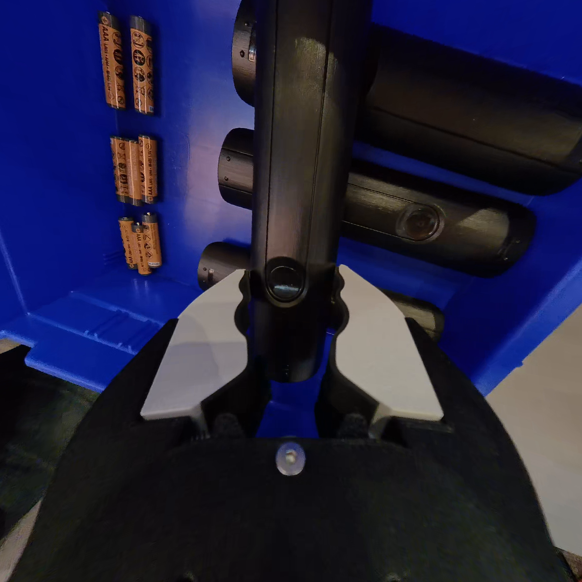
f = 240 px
Answer this for the image: the spot at pixel column 55, row 334 closer to the camera than the spot at pixel column 538, row 128?
Answer: no
Depth reading at the spot at pixel column 213, row 1 in m? Leave out the unit.
Answer: 0.127
Of the spot at pixel column 570, row 481 and the spot at pixel column 568, row 374, which sits deeper in the scene?
Answer: spot at pixel column 570, row 481
How far is the spot at pixel column 526, row 394 from where the picture was taken in m? Leave out the unit.
Answer: 0.198
Find the depth of the spot at pixel column 403, row 123. I need it in m. Leave out the unit.
Answer: 0.118
Estimate how far the spot at pixel column 55, row 334 lies from the spot at pixel column 403, row 123 in the physical scene. I need it in m. Leave out the unit.
Answer: 0.227
